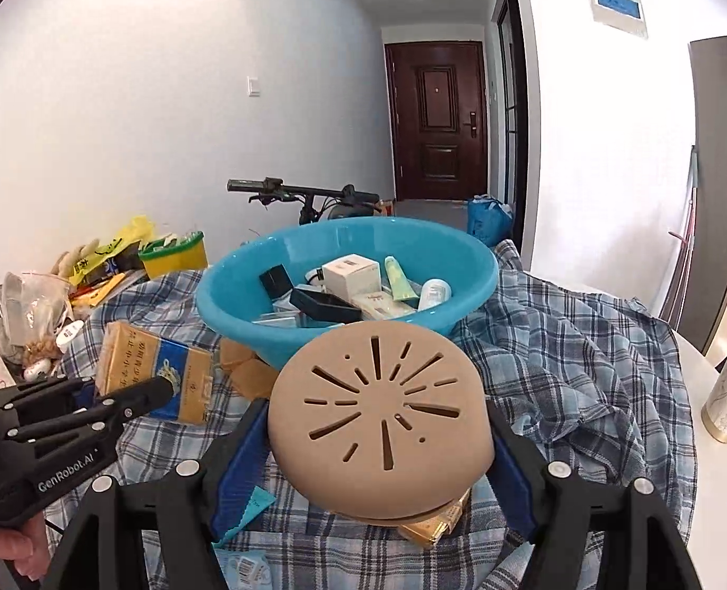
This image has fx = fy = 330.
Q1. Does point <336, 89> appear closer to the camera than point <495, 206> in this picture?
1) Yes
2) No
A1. 1) Yes

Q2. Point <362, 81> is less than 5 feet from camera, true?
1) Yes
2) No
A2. 2) No

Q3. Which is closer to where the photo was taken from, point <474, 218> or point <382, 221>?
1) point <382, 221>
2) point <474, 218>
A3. 1) point <382, 221>

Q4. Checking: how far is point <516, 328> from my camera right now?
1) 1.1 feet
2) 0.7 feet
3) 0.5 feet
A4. 1) 1.1 feet

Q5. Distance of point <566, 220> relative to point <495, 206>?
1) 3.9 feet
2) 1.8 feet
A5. 1) 3.9 feet

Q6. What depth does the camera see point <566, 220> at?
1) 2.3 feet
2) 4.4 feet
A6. 2) 4.4 feet

